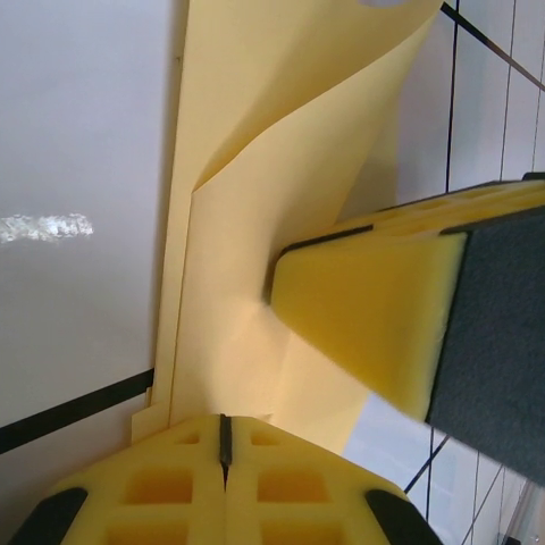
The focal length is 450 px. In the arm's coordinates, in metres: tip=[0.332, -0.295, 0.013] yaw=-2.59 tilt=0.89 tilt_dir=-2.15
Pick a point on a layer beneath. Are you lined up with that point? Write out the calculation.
Layer beneath: at (242, 80)
Where the gripper would land, going straight down: (209, 431)
Gap right in the picture ≈ 0.007 m
Gap up in the picture ≈ 0.073 m
Picture right, in the arm's axes = (cos(yaw), sin(yaw)) = (cos(-2.59), sin(-2.59)) = (-0.852, -0.524)
Picture up, in the arm's axes = (-sin(yaw), cos(yaw)) = (0.524, -0.852)
Move = gap right · picture right + gap up · picture up = 0.007 · (-0.852, -0.524) + 0.073 · (0.524, -0.852) = (0.032, -0.066) m
New position = tip + move = (0.332, -0.295) + (0.032, -0.066) = (0.364, -0.361) m
Length of the move = √(0.032² + (-0.066)²) = 0.073 m
Lined up (within 0.02 m)? 0.073 ≥ 0.02, so no
